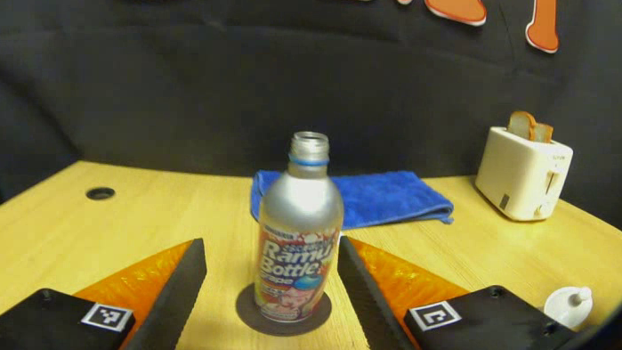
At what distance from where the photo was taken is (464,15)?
397mm

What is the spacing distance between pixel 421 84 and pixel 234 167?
38.7 centimetres

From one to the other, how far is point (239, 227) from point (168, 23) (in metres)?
0.367

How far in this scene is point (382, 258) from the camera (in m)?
0.140

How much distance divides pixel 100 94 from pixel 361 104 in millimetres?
465

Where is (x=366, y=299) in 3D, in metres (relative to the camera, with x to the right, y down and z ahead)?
(0.027, 0.065, 0.118)

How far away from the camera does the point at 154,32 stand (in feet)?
1.124

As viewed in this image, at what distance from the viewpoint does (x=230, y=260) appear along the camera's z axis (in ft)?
1.017

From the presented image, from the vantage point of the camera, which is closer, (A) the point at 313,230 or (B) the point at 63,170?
(A) the point at 313,230

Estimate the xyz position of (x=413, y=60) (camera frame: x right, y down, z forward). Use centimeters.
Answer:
(18.9, -21.9, 44.4)

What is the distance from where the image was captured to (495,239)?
14.48 inches

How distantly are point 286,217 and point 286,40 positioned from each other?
0.342 m

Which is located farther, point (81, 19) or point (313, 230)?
point (81, 19)

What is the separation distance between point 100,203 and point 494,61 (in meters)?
0.774

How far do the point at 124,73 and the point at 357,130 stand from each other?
42.6 centimetres

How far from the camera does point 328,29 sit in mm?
391

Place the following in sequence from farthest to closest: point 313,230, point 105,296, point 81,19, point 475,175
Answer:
point 475,175, point 81,19, point 313,230, point 105,296

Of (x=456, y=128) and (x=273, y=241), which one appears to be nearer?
(x=273, y=241)

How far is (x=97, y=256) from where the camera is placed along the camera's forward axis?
25.2 cm

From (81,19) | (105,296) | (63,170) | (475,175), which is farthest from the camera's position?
(475,175)

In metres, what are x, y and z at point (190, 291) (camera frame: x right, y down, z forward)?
(-0.058, 0.071, 0.127)

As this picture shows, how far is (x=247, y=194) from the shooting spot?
469 millimetres

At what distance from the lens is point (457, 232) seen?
15.39 inches
